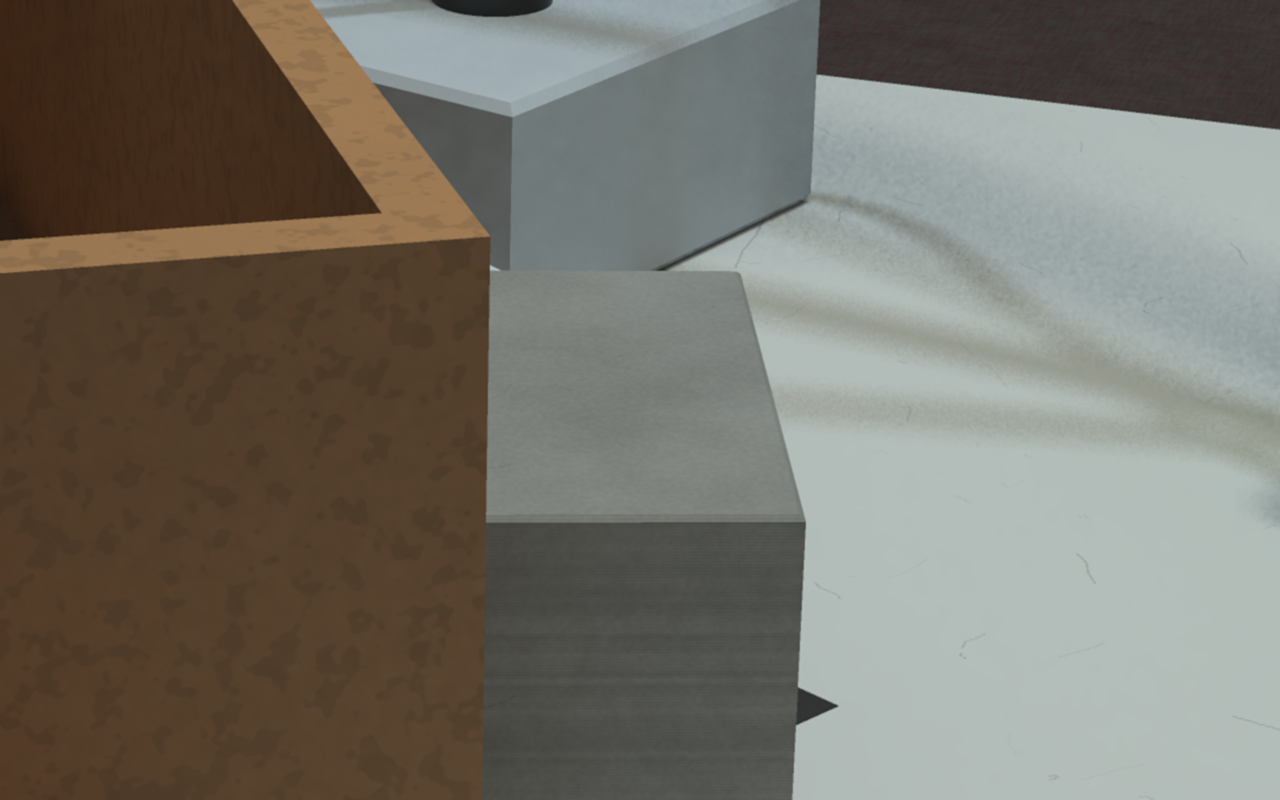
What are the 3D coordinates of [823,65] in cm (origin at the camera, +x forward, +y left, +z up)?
(390.6, -18.3, 33.3)

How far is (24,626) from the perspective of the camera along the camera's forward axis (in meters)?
0.48

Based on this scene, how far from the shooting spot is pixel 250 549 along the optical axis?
48.3cm

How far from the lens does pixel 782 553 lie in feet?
1.77

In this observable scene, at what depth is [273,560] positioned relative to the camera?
48.5cm

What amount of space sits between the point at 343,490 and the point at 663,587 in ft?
0.23

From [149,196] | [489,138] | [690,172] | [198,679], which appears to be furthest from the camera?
[690,172]

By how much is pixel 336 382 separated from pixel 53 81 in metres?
0.28

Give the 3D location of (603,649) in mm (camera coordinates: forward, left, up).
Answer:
(545, 5, -35)

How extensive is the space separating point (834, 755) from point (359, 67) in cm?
14.4

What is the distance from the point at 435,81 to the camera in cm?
76.4

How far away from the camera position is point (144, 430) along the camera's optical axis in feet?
1.55

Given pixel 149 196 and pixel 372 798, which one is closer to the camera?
pixel 372 798

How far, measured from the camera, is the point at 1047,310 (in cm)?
79.7

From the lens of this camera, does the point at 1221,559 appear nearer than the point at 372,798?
No

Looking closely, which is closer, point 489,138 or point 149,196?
point 149,196

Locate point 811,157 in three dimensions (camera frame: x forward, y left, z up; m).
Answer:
(0.850, -0.037, 0.052)

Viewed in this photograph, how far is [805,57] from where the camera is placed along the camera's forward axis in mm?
838

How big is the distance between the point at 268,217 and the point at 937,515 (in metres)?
0.19

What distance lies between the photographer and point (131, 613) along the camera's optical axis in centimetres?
48.2

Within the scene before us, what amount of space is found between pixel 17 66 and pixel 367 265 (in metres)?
0.34

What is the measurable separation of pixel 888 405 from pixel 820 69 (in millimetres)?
3165

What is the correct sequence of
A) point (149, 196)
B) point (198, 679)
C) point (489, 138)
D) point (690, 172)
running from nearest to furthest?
point (198, 679) < point (149, 196) < point (489, 138) < point (690, 172)
